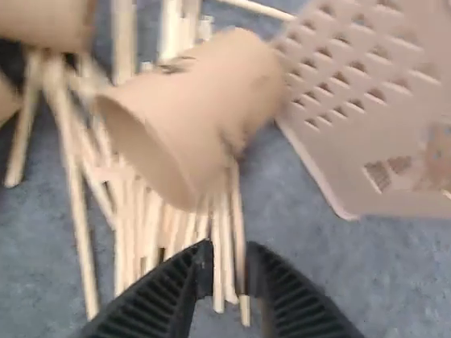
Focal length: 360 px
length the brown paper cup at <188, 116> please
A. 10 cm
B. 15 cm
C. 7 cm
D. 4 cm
A.

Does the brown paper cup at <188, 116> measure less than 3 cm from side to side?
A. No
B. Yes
A.

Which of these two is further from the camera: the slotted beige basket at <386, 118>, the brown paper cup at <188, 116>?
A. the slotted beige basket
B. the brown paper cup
A.

